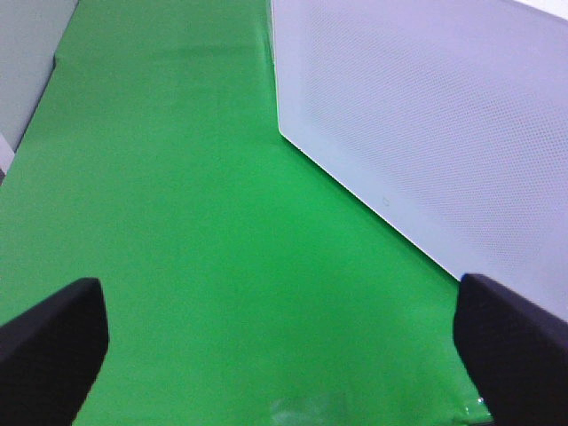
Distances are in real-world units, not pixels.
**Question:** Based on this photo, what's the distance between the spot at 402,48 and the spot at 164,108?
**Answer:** About 373 millimeters.

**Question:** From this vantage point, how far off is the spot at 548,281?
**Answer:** It's 313 millimeters away.

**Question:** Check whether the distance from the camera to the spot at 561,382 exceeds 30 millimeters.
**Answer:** Yes

